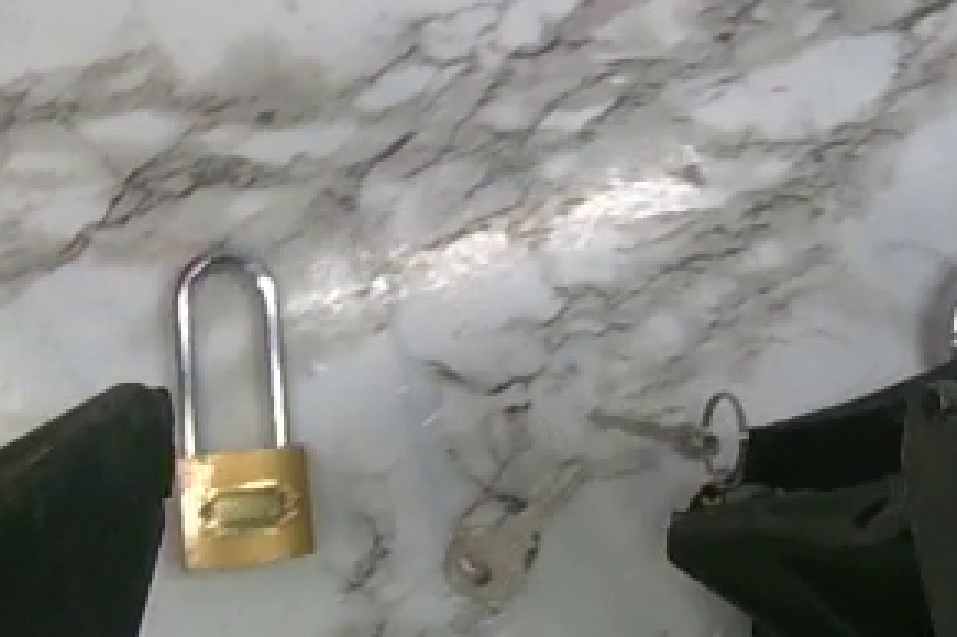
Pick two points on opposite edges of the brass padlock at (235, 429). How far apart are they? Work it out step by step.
Physical span ~ 7.5 cm
Edge pixels: (216, 252), (251, 567)
Apparent span = sqrt((251 - 216)**2 + (567 - 252)**2) = 317 px
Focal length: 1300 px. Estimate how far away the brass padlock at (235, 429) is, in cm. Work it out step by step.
Depth = focal length * physical span / apparent span = 1300 * 7.5 / 317 = 30.8 cm
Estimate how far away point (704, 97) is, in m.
0.37
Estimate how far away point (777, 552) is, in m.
0.27
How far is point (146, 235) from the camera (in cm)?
30.7
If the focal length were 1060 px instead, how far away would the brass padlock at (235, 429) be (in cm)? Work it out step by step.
Depth = focal length * physical span / apparent span = 1060 * 7.5 / 317 = 25.1 cm
